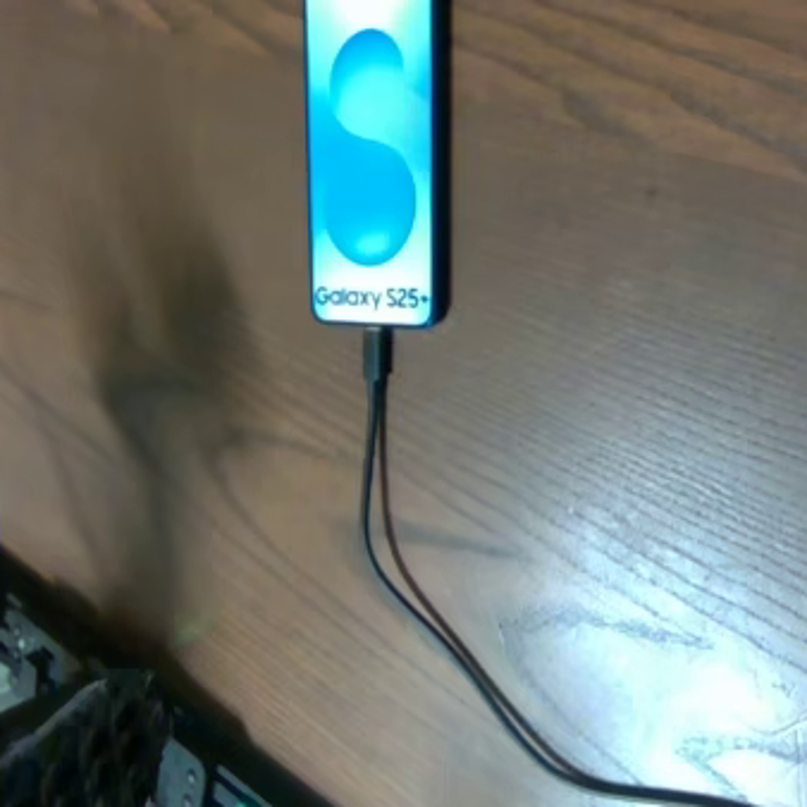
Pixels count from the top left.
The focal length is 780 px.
The side-to-side move that centers the gripper on the phone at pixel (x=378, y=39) is 60 mm to the left.
For the fingers to point right at the phone, the wrist-cam view says move up.
Moving straight along its axis, the tool tip reaches the level of the phone after 301 mm.
